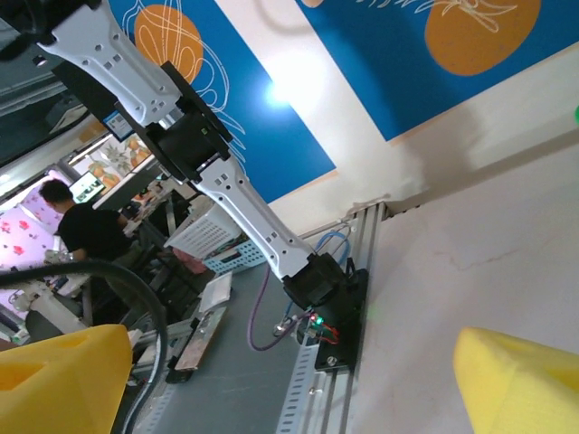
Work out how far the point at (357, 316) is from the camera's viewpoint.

56.9cm

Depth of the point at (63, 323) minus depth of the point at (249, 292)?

14.0cm

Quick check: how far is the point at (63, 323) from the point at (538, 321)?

114.8cm

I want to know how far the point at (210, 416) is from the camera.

62.8cm

